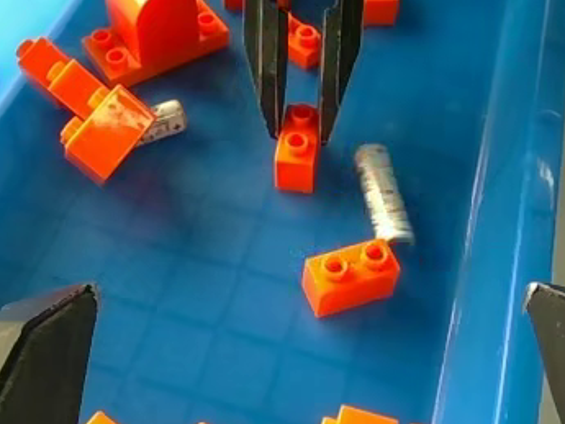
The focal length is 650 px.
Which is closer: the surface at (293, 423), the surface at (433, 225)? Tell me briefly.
It looks like the surface at (293, 423) is nearer.

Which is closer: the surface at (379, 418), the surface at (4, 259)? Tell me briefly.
It looks like the surface at (379, 418) is nearer.

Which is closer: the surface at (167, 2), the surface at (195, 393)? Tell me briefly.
It looks like the surface at (195, 393) is nearer.

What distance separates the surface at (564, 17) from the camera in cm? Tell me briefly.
23 centimeters, roughly.

